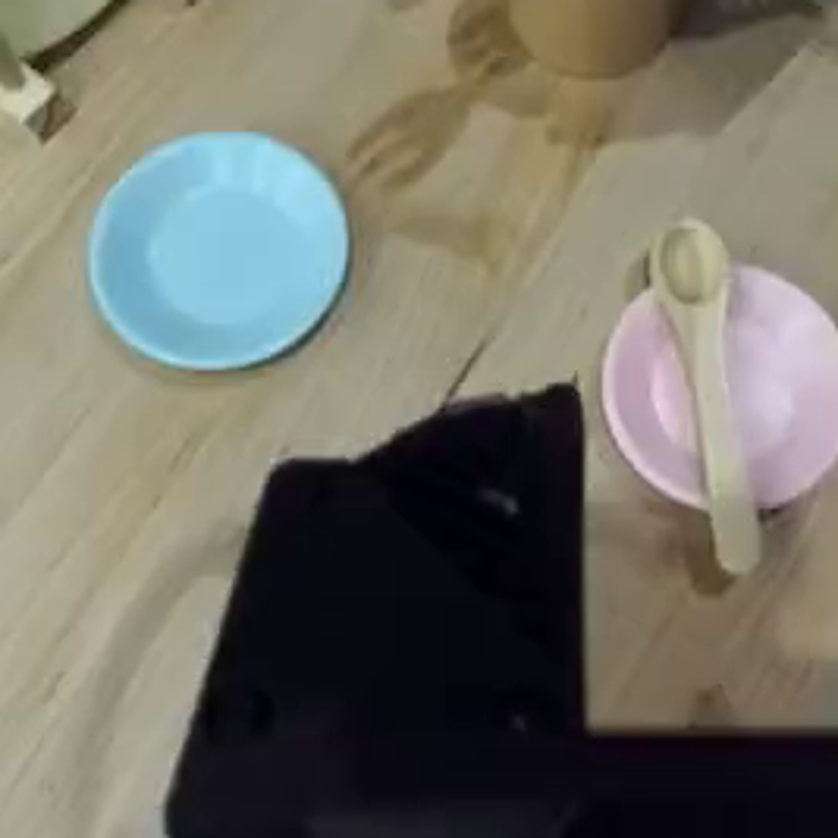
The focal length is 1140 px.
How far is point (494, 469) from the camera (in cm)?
14.3
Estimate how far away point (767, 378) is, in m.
0.36
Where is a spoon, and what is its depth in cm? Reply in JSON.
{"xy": [701, 384], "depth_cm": 35.2}
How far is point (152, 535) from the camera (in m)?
0.34
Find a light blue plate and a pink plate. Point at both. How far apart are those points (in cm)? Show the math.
Light blue plate: at (224, 252), depth ≈ 36.2 cm
Pink plate: at (773, 384), depth ≈ 35.9 cm
Gap in the image plane ≈ 17.8 cm
Depth gap = 36.2 - 35.9 = 0.3 cm
Distance = √(gap in the image plane² + depth gap²) = √(17.8² + 0.3²) = 17.8 cm
